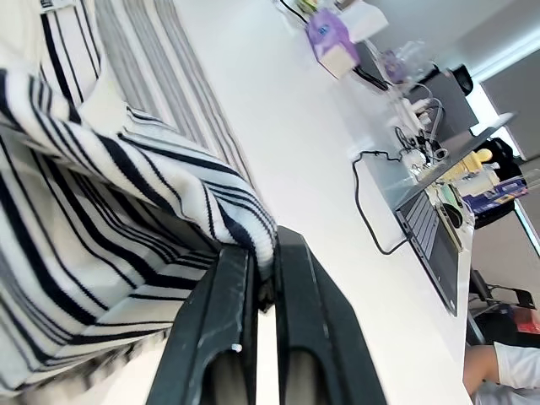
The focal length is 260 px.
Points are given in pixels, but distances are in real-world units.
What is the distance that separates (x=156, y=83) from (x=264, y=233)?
21.8 cm

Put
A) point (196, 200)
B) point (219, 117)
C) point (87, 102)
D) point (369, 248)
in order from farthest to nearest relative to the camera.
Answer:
1. point (369, 248)
2. point (219, 117)
3. point (87, 102)
4. point (196, 200)

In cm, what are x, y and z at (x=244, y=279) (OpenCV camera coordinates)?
(-0.6, 1.6, 6.6)

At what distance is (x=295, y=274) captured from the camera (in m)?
0.067

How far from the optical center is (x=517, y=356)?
78.4 centimetres

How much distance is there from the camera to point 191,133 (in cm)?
23.2

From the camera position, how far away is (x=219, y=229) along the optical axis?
0.257 feet

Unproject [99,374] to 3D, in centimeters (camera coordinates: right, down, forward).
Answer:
(-8.3, 7.6, 12.4)

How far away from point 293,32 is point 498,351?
109.9cm

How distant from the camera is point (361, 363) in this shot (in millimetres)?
54

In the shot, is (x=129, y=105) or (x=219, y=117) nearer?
(x=129, y=105)

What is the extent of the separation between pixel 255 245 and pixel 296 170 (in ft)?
0.908

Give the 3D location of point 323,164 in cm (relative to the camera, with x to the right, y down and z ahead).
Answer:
(8.5, -8.4, 40.0)

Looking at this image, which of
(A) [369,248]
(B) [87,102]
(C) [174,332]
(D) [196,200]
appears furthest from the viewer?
(A) [369,248]

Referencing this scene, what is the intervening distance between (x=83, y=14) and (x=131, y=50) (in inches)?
1.52

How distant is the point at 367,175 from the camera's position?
513 mm

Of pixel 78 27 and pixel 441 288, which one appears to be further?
pixel 441 288

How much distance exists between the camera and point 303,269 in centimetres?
6.9

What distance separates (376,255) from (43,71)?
420mm

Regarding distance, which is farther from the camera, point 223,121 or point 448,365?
point 448,365

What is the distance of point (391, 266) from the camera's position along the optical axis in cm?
42.2

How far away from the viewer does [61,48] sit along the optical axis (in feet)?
0.564

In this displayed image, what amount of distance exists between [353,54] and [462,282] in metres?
0.671
